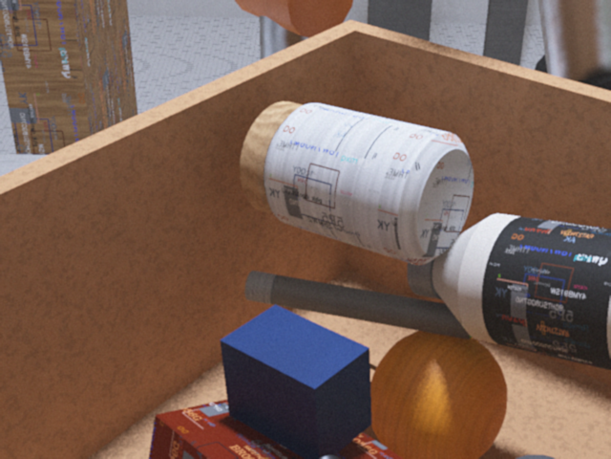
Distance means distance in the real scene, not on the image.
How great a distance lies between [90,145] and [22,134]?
122.3 cm

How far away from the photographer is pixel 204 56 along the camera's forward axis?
333.0 centimetres

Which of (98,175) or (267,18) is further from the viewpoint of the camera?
(267,18)

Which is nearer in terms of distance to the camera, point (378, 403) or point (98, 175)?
point (98, 175)

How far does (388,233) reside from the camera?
42.0 cm

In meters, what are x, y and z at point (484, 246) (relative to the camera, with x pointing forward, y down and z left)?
(0.425, 0.007, -0.079)

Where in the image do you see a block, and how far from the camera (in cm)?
(298, 382), 36.5 cm

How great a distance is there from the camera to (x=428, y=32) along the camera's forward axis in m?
1.897

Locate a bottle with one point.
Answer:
[528, 286]

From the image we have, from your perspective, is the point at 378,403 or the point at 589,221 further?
the point at 589,221

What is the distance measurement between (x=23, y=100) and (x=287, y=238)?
1100mm

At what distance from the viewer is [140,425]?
1.713 ft

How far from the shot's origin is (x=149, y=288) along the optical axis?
0.494m

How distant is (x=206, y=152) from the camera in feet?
1.620

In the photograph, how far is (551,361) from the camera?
569mm

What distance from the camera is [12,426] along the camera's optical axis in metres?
0.450

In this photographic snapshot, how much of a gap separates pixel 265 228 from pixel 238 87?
9.6cm

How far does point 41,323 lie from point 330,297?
139 mm

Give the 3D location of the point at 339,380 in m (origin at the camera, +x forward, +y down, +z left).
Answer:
(0.370, 0.058, -0.013)
